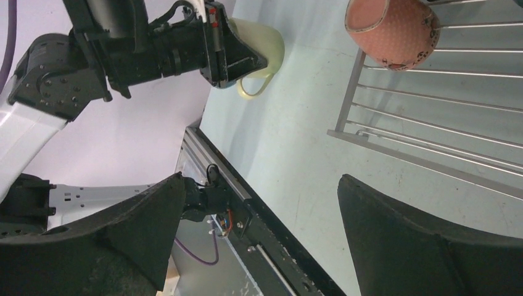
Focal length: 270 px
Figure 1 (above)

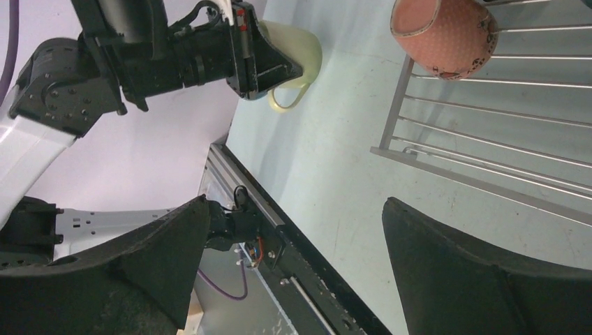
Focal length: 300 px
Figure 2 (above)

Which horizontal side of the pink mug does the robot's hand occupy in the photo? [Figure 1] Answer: Left
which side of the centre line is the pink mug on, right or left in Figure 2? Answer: Right
